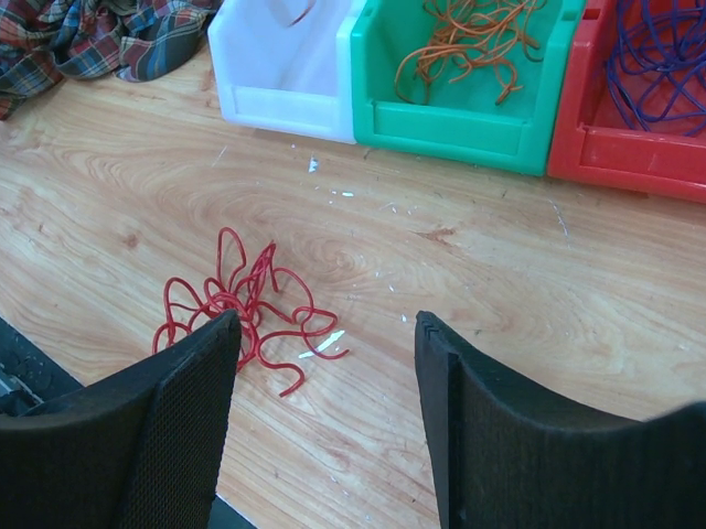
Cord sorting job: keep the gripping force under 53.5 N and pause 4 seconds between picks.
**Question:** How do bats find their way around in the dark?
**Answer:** Many bats make high-pitched calls and listen for the echoes.

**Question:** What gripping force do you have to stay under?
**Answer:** 53.5 N

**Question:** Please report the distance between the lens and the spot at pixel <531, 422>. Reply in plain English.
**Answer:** Its depth is about 6.3 cm.

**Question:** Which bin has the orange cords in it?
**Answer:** The green bin

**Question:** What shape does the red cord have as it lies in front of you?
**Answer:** A loose, looping tangle

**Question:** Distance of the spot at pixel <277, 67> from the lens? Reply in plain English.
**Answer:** Somewhere near 38.7 cm.

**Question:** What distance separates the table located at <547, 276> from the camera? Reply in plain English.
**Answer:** The table located at <547, 276> sits about 26.3 cm away.

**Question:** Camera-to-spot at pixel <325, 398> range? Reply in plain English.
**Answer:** Its depth is about 28.6 cm.

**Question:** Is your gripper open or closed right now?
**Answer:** Your question is about my gripper, and it is open.

